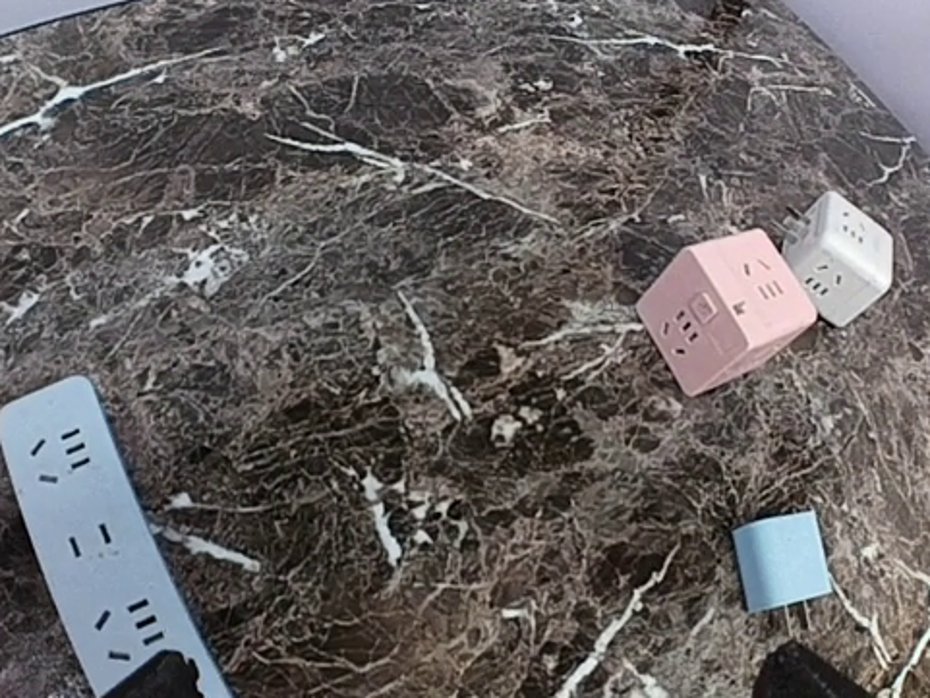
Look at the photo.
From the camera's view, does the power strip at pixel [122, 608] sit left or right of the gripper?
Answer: left
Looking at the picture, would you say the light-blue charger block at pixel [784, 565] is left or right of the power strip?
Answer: right
